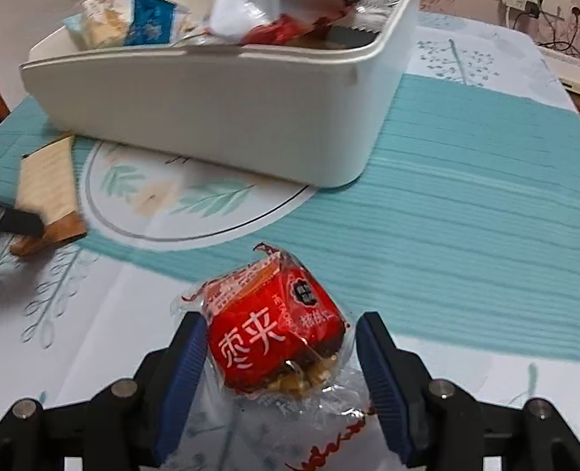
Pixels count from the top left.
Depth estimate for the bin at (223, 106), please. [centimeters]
16.9 centimeters

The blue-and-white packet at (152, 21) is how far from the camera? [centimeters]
20.1 centimeters

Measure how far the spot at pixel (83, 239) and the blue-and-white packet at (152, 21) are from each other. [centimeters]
15.6 centimeters

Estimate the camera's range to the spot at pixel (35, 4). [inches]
51.2 inches

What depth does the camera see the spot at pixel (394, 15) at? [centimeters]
15.1 centimeters

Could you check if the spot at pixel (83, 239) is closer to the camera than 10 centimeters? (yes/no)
No

